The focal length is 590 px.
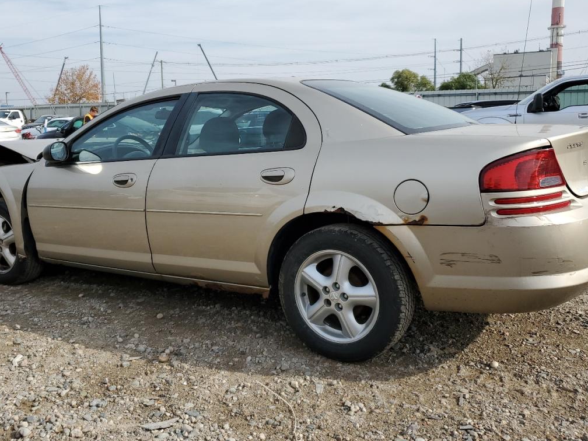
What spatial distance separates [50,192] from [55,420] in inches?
81.2

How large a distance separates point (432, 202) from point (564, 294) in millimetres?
741

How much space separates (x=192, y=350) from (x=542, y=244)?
1.97 m

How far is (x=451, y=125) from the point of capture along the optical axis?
137 inches

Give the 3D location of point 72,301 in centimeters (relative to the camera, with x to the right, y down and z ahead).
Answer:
(-164, 60, 435)

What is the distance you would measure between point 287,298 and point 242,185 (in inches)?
26.7

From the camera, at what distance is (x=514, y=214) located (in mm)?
2674

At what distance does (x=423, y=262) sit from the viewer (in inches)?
113

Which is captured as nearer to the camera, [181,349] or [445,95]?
[181,349]

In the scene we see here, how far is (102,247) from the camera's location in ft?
13.3

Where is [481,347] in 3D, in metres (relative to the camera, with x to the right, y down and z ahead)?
(1.05, 0.71, 3.34)

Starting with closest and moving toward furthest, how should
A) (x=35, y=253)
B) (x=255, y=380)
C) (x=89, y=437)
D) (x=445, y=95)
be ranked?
(x=89, y=437), (x=255, y=380), (x=35, y=253), (x=445, y=95)

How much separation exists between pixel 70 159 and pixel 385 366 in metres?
2.66

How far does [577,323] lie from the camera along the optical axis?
11.8ft

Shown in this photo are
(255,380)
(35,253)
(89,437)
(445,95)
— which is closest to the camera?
(89,437)

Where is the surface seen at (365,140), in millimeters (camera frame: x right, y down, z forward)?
(370, -416, 3070)

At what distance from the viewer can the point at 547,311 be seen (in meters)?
3.82

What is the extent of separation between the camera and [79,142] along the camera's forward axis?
428 centimetres

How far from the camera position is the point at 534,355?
3.21 m

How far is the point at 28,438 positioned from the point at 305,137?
1.97m

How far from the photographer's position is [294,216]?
10.3ft

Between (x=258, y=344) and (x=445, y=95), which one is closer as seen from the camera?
(x=258, y=344)

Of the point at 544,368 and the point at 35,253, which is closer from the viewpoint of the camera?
the point at 544,368
